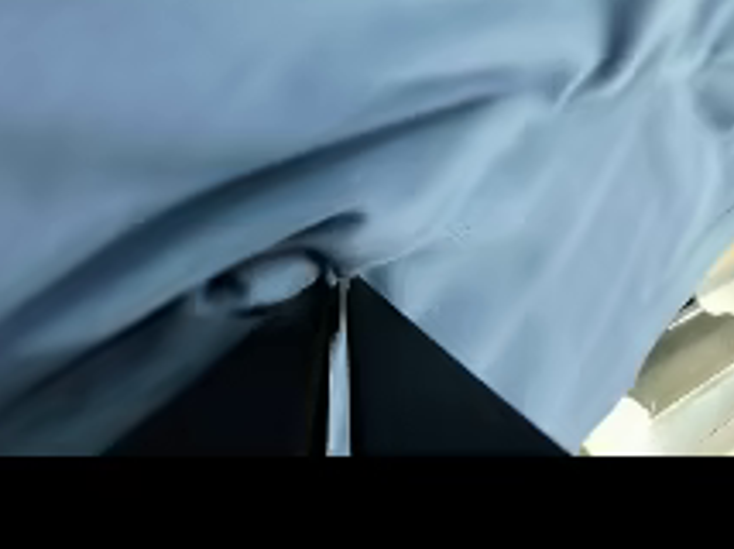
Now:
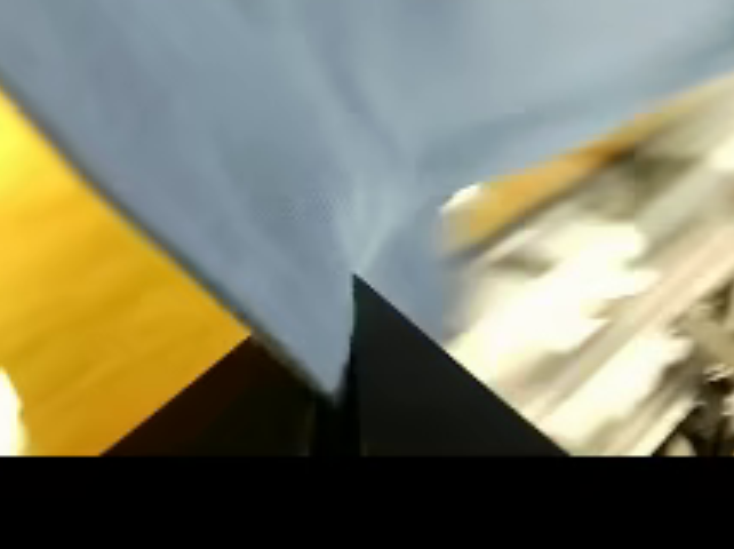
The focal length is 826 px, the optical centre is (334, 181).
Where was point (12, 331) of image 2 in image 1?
out of view
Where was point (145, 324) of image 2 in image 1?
out of view
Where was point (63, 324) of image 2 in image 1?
out of view
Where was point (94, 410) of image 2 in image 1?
out of view
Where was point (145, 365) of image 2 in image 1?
out of view
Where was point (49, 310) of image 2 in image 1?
out of view
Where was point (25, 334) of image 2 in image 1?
out of view
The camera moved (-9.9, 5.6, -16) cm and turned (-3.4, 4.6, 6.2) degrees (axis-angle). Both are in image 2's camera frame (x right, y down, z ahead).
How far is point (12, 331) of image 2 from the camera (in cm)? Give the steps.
Same point in image 1: out of view, so can't triangulate
Estimated depth ≈ 22.4 cm
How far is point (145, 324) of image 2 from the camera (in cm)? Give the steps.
Same point in image 1: out of view, so can't triangulate
Estimated depth ≈ 25.4 cm
